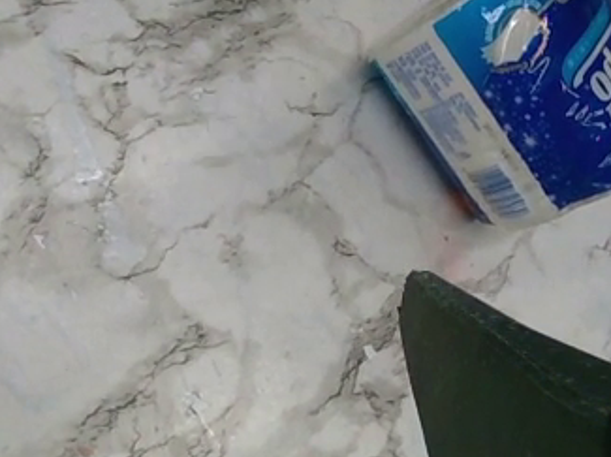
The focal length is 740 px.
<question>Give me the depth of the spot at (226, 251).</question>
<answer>Roughly 32.9 centimetres from the viewpoint.</answer>
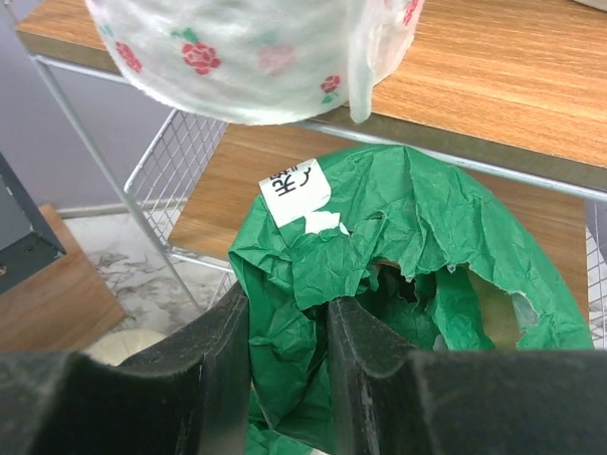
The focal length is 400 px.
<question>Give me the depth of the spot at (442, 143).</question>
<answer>Roughly 12.0 centimetres from the viewpoint.</answer>
